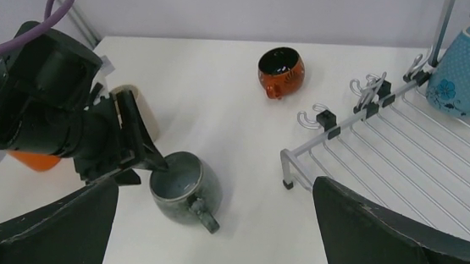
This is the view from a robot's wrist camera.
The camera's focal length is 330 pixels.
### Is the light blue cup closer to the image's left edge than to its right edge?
No

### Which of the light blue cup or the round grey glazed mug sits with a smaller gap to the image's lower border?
The round grey glazed mug

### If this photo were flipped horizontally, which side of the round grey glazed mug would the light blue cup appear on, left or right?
Left

